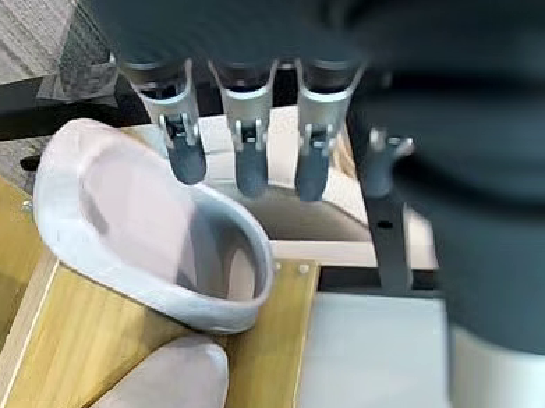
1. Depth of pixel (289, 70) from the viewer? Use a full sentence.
Pixel (289, 70) lies at roughly 7.7 inches from the camera.
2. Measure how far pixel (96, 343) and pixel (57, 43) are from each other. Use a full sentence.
Between pixel (96, 343) and pixel (57, 43), the distance is 22.3 inches.
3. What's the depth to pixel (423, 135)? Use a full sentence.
From the viewpoint of this photo, pixel (423, 135) is 2.2 inches away.
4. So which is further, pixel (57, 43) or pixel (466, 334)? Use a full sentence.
Of pixel (57, 43) and pixel (466, 334), the camera is farther from pixel (57, 43).
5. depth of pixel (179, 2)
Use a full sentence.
From the viewpoint of this photo, pixel (179, 2) is 2.7 inches away.
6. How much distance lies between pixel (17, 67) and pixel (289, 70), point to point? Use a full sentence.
Between pixel (17, 67) and pixel (289, 70), the distance is 22.1 inches.
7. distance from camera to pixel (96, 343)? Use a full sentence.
Pixel (96, 343) appears at a camera distance of 9.6 inches.
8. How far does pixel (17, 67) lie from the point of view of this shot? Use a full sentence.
From the viewpoint of this photo, pixel (17, 67) is 24.7 inches away.
